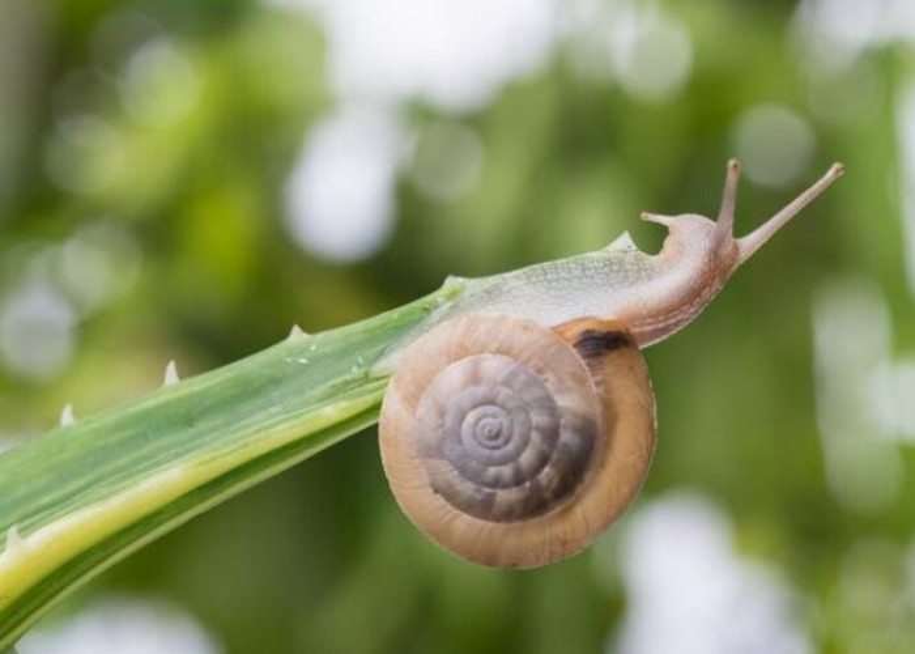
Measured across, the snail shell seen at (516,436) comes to 0.024m.
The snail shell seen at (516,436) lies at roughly 0.206m from the camera.
